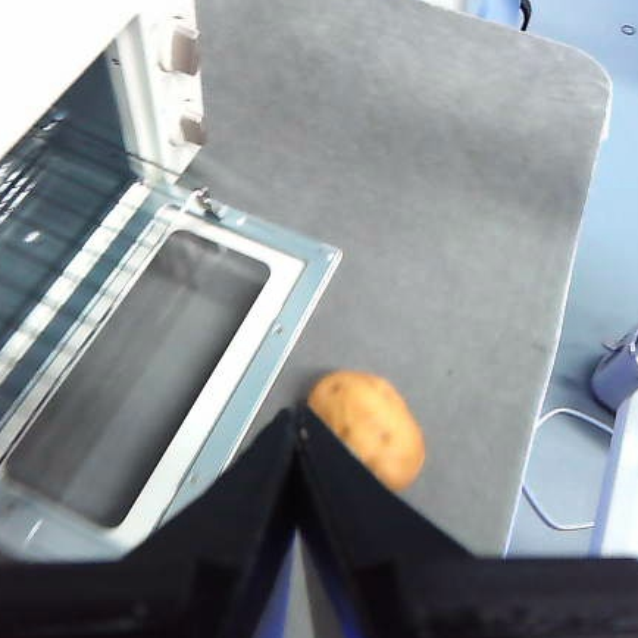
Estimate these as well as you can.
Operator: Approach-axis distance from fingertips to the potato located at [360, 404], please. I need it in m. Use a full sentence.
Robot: The potato located at [360, 404] lies ahead of the gripper tips, along the gripper axis, by 0.292 meters.
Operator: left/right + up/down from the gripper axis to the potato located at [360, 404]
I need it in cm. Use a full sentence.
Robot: The sideways and vertical offset from the gripper's axis to the potato located at [360, 404] is 4.4 centimeters to the right and 15.7 centimeters down.
